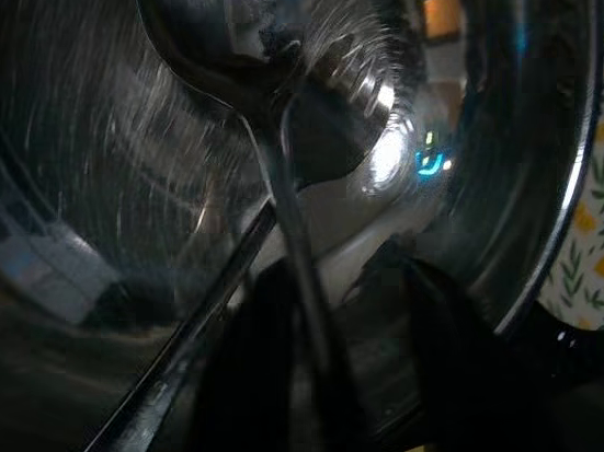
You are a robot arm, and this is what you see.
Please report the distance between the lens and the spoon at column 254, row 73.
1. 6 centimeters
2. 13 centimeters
2
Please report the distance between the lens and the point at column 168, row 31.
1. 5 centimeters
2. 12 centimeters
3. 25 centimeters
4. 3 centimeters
2
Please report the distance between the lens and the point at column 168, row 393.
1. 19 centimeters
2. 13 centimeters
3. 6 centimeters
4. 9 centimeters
4
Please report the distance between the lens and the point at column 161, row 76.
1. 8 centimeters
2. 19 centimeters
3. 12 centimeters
3
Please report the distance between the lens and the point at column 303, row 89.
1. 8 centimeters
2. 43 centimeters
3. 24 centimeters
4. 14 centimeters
4
